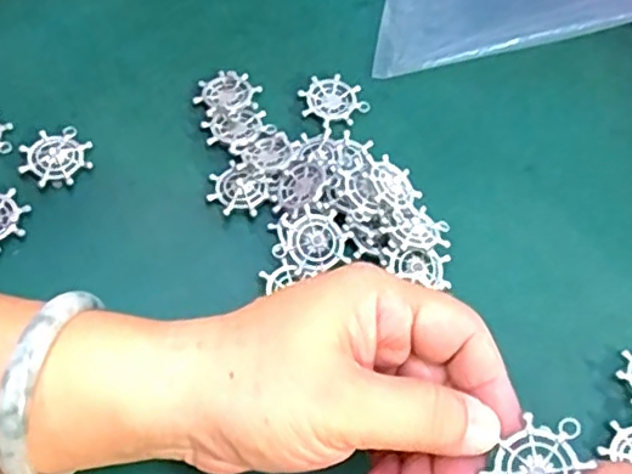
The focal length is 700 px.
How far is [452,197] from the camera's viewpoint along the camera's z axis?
34.7cm

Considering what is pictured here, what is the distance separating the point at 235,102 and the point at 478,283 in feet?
0.488

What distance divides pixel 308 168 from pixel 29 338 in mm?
157

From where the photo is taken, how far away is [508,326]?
1.046 feet

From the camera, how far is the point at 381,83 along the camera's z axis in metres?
0.376

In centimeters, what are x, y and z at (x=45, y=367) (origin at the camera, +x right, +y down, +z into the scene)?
(-8.5, 4.1, 21.8)

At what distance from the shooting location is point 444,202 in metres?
0.343

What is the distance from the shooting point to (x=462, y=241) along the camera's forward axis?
13.03 inches

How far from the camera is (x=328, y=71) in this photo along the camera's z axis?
14.75 inches

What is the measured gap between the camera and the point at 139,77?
14.35 inches

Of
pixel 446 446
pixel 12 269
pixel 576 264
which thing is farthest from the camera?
pixel 576 264

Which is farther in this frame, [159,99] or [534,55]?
[534,55]

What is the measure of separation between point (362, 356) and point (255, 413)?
39 mm

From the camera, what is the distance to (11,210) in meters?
0.312

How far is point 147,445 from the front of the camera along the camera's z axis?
0.227 metres

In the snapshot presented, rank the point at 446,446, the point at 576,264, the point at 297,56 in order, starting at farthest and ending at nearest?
1. the point at 297,56
2. the point at 576,264
3. the point at 446,446

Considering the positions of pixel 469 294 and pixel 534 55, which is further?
pixel 534 55

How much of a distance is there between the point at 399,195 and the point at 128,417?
0.157 metres

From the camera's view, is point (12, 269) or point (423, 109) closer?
point (12, 269)

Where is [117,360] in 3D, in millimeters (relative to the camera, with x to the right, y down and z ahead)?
(-63, 39, 220)

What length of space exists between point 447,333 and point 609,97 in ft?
0.732

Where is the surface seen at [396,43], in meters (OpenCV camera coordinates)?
(0.044, -0.106, 0.387)

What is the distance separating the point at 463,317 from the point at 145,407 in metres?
0.105
